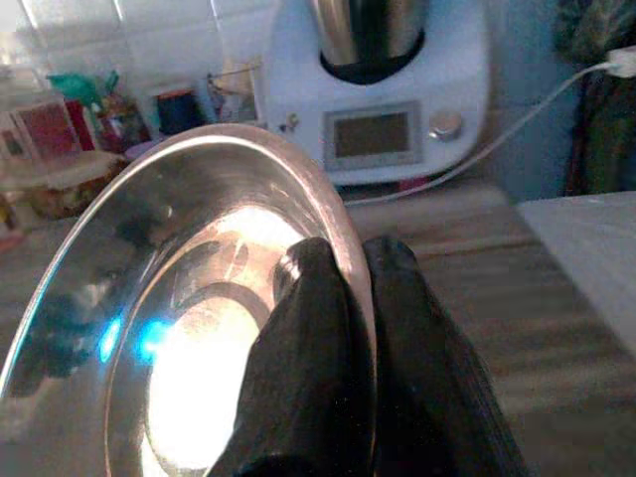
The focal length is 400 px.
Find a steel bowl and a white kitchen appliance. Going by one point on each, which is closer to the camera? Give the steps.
Steel bowl: pixel (151, 305), depth ≈ 17.4 cm
White kitchen appliance: pixel (409, 124), depth ≈ 45.9 cm
Comparison: 17.4 < 45.9
Closer to the camera: steel bowl
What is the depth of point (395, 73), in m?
0.483
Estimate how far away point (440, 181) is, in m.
0.442
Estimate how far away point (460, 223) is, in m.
0.385
